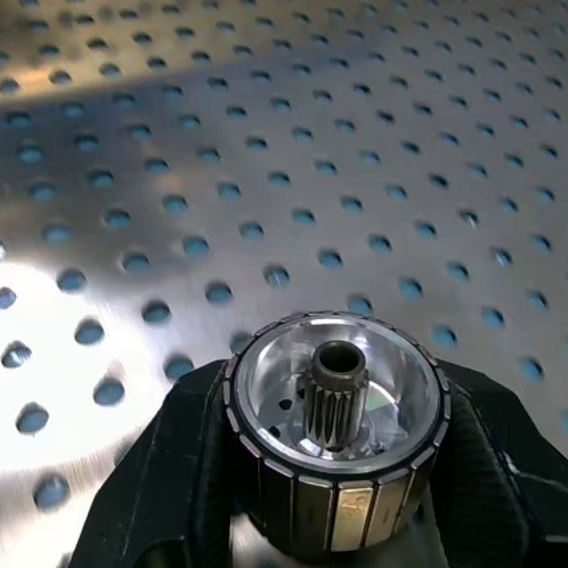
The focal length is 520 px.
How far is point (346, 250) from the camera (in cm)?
14.0
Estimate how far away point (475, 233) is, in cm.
14.9
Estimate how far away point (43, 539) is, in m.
0.095
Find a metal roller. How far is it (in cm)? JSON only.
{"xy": [335, 426], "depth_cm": 7.8}
